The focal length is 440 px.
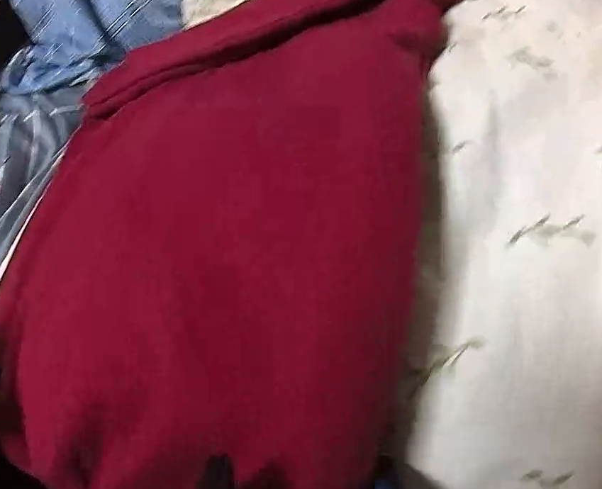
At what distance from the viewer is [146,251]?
0.187m

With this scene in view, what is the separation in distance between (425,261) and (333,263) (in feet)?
0.096

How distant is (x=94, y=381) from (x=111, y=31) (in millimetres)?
625

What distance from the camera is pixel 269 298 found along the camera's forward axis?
0.136 metres

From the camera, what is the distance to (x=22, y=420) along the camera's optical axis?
204mm

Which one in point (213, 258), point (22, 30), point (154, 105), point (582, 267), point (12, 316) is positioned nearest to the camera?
point (582, 267)

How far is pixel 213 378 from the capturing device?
13.3 cm

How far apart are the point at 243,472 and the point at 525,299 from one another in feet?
0.312

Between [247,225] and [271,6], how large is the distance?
23.4cm

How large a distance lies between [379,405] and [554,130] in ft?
0.366

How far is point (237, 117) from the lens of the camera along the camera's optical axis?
21.2 cm

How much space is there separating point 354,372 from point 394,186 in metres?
0.059

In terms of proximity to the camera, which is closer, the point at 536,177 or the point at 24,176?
the point at 536,177

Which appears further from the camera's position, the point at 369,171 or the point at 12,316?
the point at 12,316

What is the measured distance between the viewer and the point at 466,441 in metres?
0.101

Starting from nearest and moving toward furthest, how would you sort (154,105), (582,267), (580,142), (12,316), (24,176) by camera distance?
(582,267) → (580,142) → (12,316) → (154,105) → (24,176)

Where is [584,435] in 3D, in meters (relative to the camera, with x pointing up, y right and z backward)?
(-0.042, 0.070, -0.083)

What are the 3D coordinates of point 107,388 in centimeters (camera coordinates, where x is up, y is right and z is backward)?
(-5.6, -8.0, -15.9)

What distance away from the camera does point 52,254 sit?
0.269m

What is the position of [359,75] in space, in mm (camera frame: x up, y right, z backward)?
(73, 24, -175)

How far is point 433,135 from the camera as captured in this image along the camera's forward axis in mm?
150

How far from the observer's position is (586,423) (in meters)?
0.084
